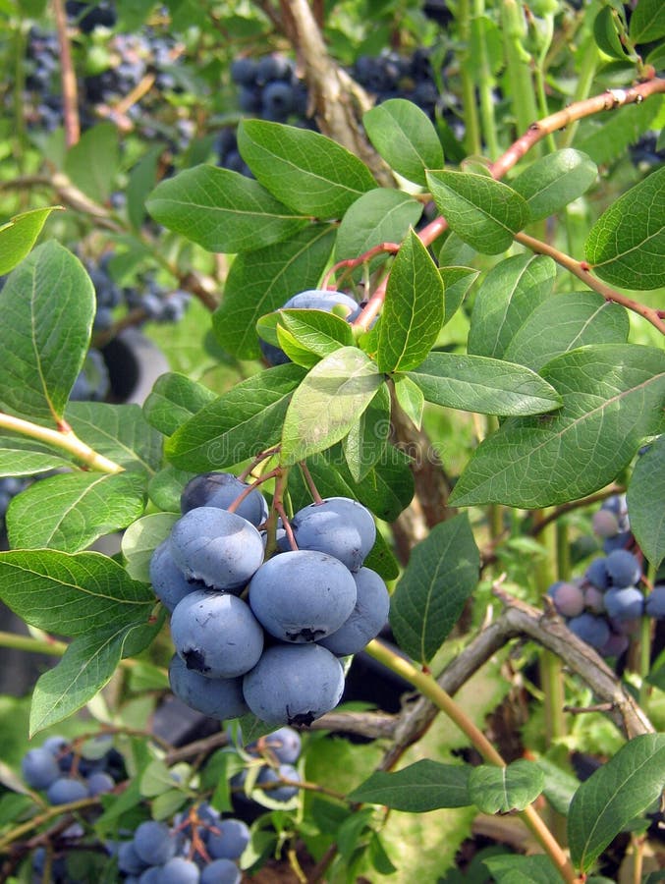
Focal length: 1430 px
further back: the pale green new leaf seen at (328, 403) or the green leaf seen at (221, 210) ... The green leaf.
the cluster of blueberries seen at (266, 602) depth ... 20.8 cm.
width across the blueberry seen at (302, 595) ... 1.6 cm.
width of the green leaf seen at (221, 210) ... 1.7 cm.
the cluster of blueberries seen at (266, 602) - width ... 3.2 cm.
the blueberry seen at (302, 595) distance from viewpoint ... 20.4 cm.
